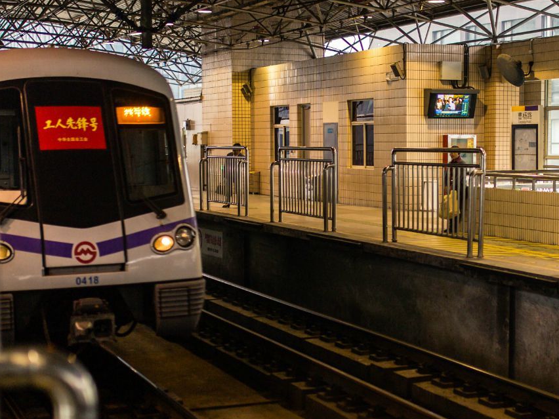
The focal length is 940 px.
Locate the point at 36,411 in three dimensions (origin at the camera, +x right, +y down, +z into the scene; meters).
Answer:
(-2.32, 1.93, 9.07)

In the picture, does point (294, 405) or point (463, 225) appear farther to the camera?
point (463, 225)

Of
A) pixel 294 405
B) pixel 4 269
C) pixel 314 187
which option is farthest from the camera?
pixel 314 187

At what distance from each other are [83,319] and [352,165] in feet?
47.2

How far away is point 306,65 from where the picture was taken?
23.9 m

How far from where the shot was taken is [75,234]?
327 inches

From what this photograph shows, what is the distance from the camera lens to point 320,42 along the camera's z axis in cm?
3430

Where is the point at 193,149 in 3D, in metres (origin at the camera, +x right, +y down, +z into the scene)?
(-2.81, -1.97, 31.04)

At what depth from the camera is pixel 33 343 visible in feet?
30.2

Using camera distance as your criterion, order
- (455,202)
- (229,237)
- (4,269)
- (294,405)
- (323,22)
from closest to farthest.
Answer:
1. (4,269)
2. (294,405)
3. (455,202)
4. (229,237)
5. (323,22)

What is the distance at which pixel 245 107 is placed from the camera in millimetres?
27194

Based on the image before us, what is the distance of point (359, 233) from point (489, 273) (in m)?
3.90

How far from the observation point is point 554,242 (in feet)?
39.2

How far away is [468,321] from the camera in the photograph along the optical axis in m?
10.8

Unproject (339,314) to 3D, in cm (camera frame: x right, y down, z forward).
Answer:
(88, 153, 1366)

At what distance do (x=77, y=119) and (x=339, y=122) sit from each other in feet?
46.8

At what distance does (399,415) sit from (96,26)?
2865cm

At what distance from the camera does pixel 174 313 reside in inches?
342

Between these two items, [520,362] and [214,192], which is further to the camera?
[214,192]

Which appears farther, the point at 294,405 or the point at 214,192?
the point at 214,192

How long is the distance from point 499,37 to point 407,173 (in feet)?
58.6

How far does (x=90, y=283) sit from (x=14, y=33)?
3568cm

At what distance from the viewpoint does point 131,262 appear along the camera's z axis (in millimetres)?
8467
